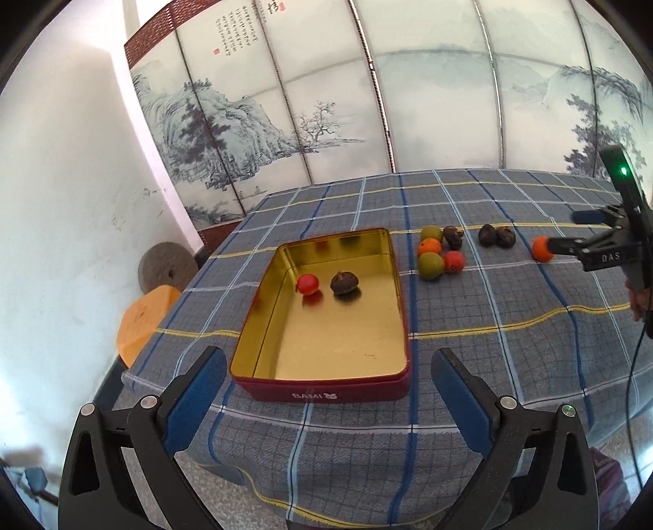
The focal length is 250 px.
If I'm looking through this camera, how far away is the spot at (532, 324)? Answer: 21.6 cm.
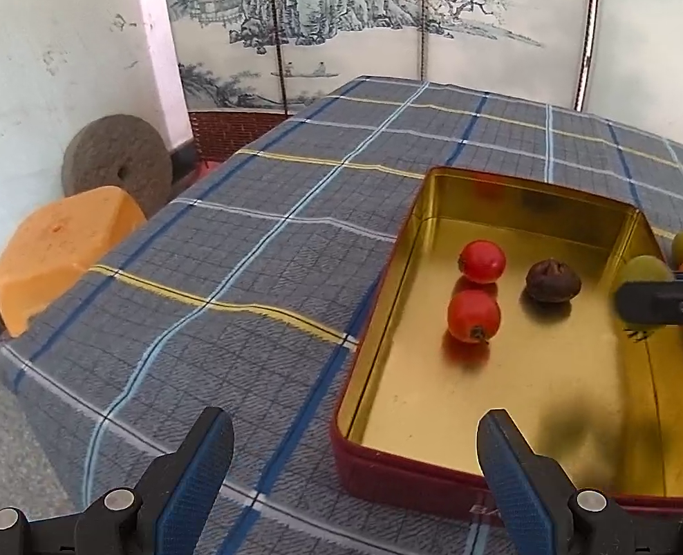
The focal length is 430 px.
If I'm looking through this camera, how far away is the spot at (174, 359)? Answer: 24.6 cm.
